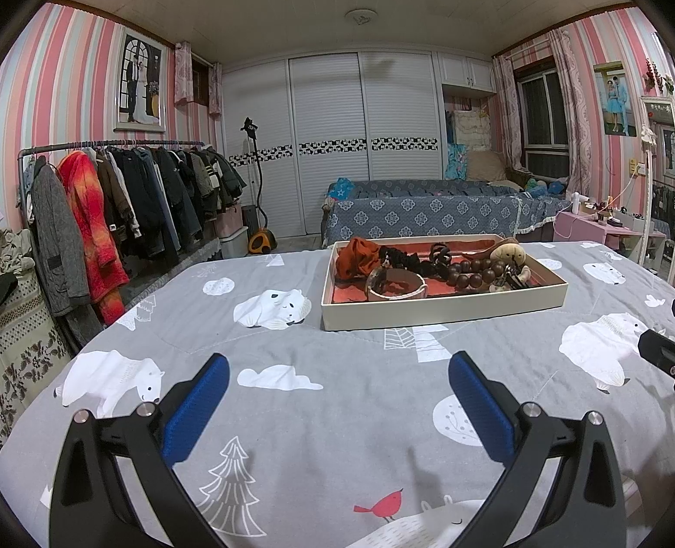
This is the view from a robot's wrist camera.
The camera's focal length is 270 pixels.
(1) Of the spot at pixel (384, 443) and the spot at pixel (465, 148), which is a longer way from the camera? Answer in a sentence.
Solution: Between the spot at pixel (384, 443) and the spot at pixel (465, 148), the greater distance from the camera belongs to the spot at pixel (465, 148).
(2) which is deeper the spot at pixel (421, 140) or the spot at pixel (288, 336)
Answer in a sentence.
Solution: When the spot at pixel (421, 140) and the spot at pixel (288, 336) are compared by camera distance, the farther is the spot at pixel (421, 140).
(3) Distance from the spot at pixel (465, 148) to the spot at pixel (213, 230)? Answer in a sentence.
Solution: distance from the spot at pixel (213, 230) to the spot at pixel (465, 148) is roughly 3.36 meters
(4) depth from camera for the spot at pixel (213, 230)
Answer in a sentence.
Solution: The camera depth at the spot at pixel (213, 230) is 2.54 meters.
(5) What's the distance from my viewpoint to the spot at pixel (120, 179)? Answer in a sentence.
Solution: From the lens, the spot at pixel (120, 179) is about 0.99 meters away.
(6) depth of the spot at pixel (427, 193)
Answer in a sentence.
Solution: From where the picture was taken, the spot at pixel (427, 193) is about 2.69 meters away.
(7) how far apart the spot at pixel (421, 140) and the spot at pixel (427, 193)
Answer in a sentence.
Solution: The spot at pixel (427, 193) lies at a distance from the spot at pixel (421, 140) of about 0.98 meters.
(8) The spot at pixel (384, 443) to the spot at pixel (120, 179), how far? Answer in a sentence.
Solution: The spot at pixel (384, 443) and the spot at pixel (120, 179) are 1.56 meters apart.
